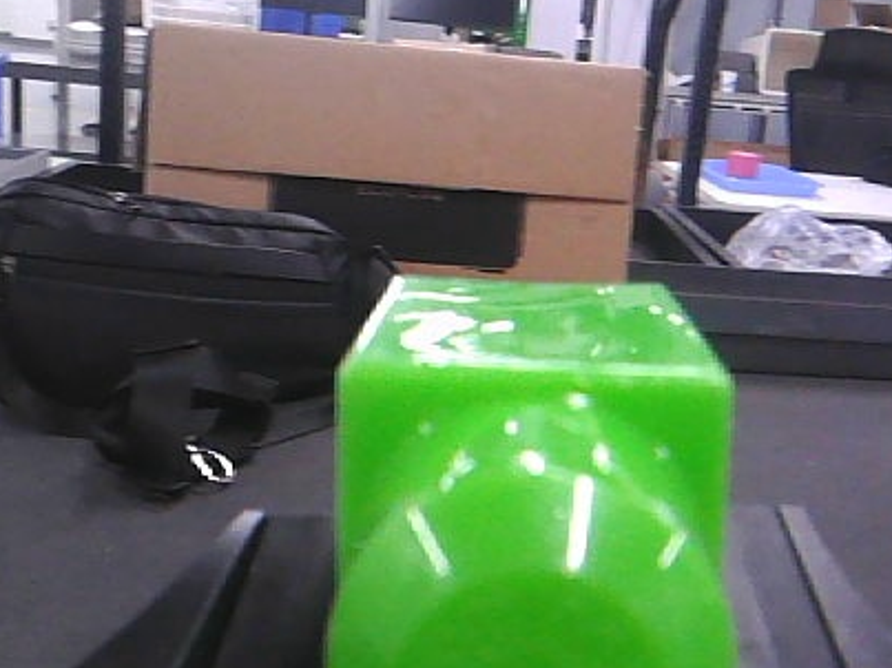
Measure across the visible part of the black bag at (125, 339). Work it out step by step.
True size ~ 19.8 cm
Opposite edges: (84, 434), (186, 201)
Size in pixels = sqrt((186 - 84)**2 + (434 - 201)**2) = 254 px
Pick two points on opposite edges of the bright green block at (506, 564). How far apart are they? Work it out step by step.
True size ~ 2.9 cm
Opposite edges: (339, 564), (720, 564)
Size in pixels = 720 - 339 = 381 px
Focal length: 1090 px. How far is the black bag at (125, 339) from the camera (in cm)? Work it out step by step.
Distance = focal length * true size / size in pixels = 1090 * 19.8 / 254 = 85.0 cm
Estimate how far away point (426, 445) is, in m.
0.09
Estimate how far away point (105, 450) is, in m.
0.74
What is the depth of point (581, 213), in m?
1.04
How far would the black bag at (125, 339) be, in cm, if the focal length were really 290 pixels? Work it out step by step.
Distance = focal length * true size / size in pixels = 290 * 19.8 / 254 = 22.6 cm
